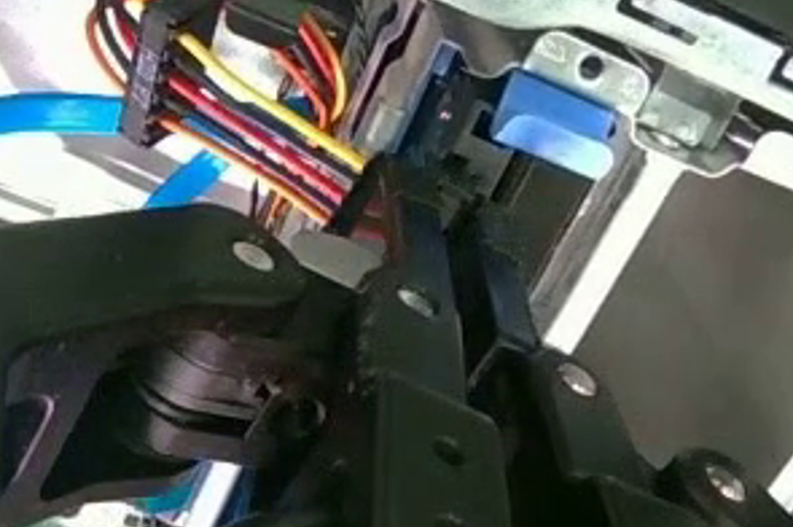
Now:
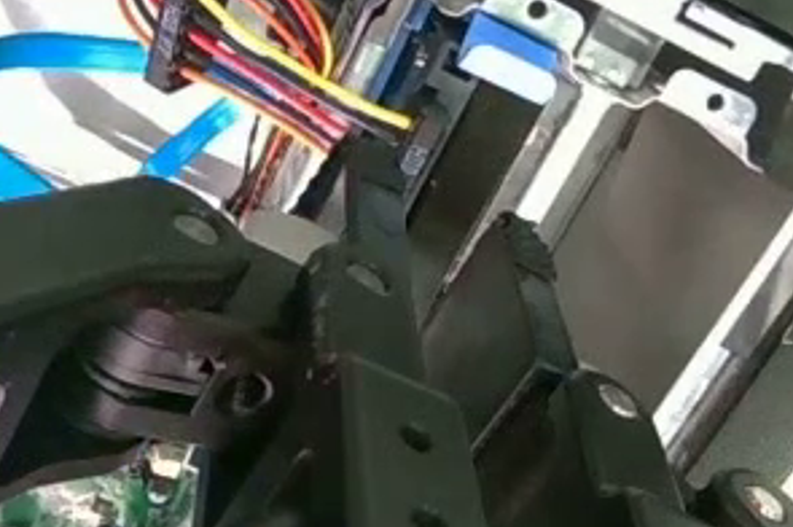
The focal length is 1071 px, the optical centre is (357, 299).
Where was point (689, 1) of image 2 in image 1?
[786, 57]
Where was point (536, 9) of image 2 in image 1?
[589, 66]
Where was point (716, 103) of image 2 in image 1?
out of view
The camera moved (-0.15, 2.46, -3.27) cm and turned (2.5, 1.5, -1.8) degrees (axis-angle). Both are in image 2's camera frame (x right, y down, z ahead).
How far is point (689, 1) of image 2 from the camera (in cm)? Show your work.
In image 1: (786, 57)
Lens distortion: small
Corrected for the turn = (786, 57) rotated by (-2.5, -1.5, 1.8) degrees = (757, 121)
Shift in y = 121 - 1 = 120 px
Pixels from centre = 121 - 299 = -178 px
Depth = (focal length * move down - pixels from centre * move ahead) / shift = (1071 * 2.46 - (-178) * (-3.27)) / 120 = (2634.66 - 582.06) / 120 = 2052.6 / 120 = 17.1 cm
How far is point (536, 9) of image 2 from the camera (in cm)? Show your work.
In image 1: (589, 66)
Lens distortion: small
Corrected for the turn = (589, 66) rotated by (-2.5, -1.5, 1.8) degrees = (564, 122)
Shift in y = 122 - 9 = 113 px
Pixels from centre = 122 - 299 = -177 px
Depth = (focal length * move down - pixels from centre * move ahead) / shift = (1071 * 2.46 - (-177) * (-3.27)) / 113 = (2634.66 - 578.79) / 113 = 2055.87 / 113 = 18.2 cm
